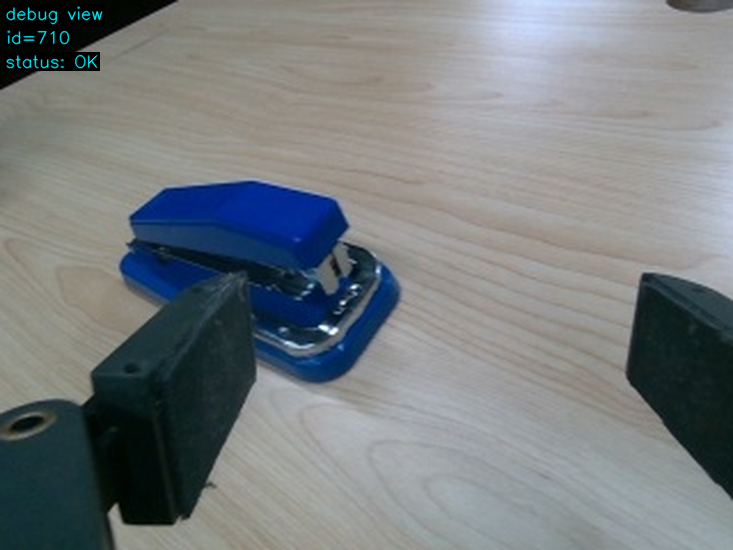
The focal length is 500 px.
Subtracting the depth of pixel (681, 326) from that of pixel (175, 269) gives fifteen centimetres.
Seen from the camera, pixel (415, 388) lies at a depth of seventeen centimetres.
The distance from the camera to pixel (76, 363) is twenty-two centimetres.
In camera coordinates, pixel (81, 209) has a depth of thirty-one centimetres.
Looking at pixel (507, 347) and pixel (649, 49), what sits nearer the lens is pixel (507, 347).
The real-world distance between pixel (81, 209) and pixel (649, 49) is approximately thirty-six centimetres.
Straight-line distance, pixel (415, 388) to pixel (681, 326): eleven centimetres.
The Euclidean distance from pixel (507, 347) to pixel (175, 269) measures fifteen centimetres.
